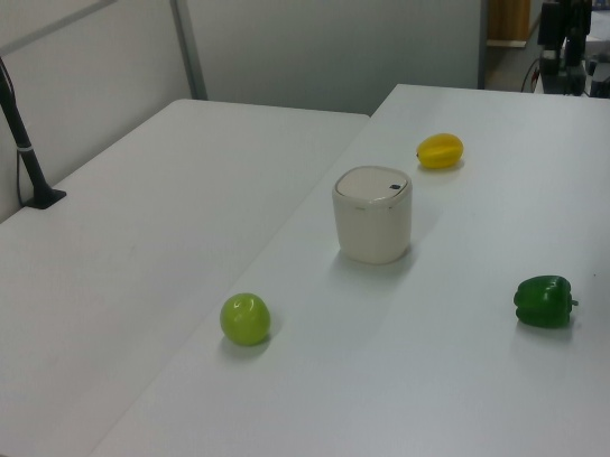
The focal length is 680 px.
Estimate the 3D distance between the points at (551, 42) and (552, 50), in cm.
2.2
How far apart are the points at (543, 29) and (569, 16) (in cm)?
5.2
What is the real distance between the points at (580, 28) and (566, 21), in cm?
5.9
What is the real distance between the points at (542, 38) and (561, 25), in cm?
4.7
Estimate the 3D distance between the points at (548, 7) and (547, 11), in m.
0.006
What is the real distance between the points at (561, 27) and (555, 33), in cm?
4.7
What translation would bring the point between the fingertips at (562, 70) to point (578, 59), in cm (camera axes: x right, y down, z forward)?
3.2, -2.3, 2.3
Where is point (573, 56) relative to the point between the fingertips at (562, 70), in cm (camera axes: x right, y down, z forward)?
2.5, -2.9, 2.5
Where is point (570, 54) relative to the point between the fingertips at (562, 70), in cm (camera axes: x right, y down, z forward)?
2.0, -3.3, 2.7
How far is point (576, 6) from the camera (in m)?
1.01
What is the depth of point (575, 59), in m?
1.08
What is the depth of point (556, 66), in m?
1.01
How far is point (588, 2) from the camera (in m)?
1.05
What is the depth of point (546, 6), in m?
0.97
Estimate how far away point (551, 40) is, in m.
0.98
